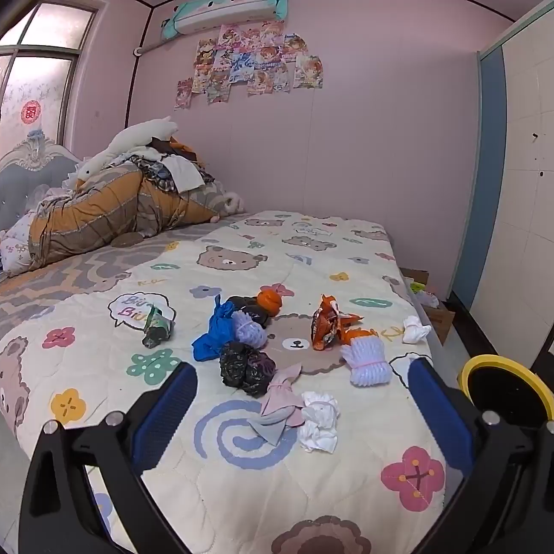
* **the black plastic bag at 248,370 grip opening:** 7.6 cm
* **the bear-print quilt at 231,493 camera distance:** 19.4 cm
